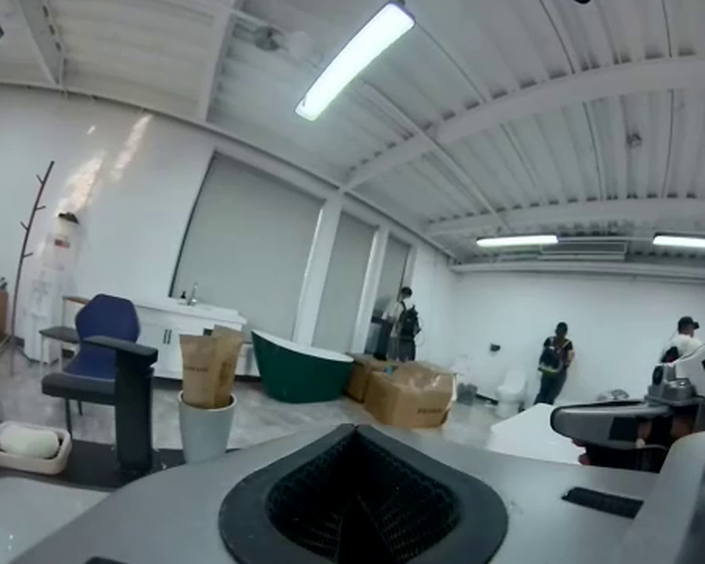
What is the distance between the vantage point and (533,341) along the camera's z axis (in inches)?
136.39

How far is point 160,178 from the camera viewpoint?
6.957ft

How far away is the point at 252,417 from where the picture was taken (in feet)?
5.780

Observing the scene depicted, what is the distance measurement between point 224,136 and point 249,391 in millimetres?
3054

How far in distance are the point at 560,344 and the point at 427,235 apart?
9.517 ft

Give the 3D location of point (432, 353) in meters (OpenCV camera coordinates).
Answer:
(1.626, 1.441, 4.516)

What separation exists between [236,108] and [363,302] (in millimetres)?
3131

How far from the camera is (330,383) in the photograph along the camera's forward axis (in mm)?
2643

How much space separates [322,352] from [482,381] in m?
3.239

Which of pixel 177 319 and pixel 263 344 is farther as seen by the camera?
pixel 263 344

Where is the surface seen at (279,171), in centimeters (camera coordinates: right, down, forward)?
(-94.4, -145.8, 290.8)

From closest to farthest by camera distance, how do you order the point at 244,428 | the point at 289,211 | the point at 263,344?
the point at 244,428 < the point at 263,344 < the point at 289,211

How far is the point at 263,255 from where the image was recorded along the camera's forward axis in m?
2.910

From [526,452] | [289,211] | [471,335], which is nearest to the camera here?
[526,452]

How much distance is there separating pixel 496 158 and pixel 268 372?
11.090 feet

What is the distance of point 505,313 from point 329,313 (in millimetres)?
3287

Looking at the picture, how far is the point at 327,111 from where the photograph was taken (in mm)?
2194

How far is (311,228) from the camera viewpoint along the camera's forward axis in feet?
10.931

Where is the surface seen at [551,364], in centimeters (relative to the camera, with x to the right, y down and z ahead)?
(309.6, 121.1, 289.6)

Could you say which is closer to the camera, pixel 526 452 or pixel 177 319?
pixel 526 452

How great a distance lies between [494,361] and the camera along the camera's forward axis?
3.898m

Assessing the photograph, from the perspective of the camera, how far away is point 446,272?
16.091ft

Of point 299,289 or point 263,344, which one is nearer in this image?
point 263,344
